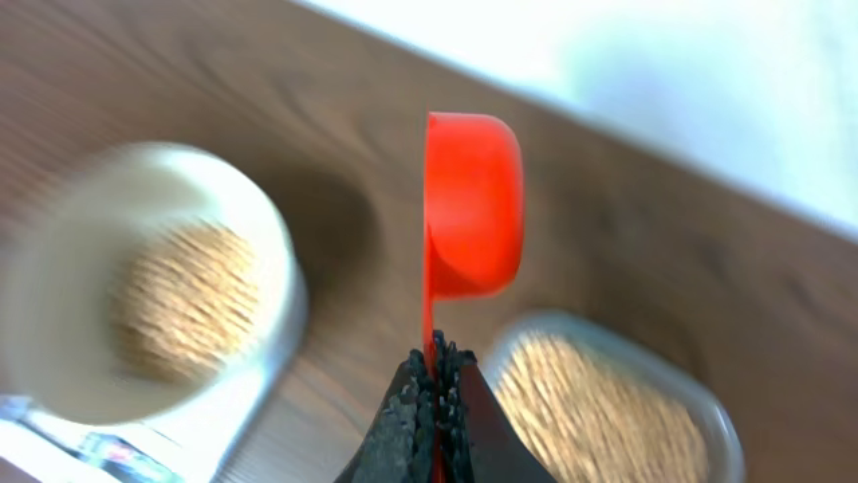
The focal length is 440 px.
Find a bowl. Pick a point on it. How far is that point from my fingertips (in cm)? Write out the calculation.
Where the fingertips would meet: at (423, 399), depth ≈ 9.5 cm
Bowl: at (158, 185), depth ≈ 29.8 cm
Ahead = object depth − fingertip depth = 29.8 − 9.5 = 20.3 cm
Right of the fingertips ≈ -18.3 cm
Down from the fingertips ≈ -7.2 cm
Distance = √(ahead² + right² + down²) = √(20.3² + (-18.3)² + (-7.2)²) = 28.3 cm
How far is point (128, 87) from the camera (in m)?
0.411
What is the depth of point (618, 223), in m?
0.388
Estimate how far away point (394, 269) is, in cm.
36.4
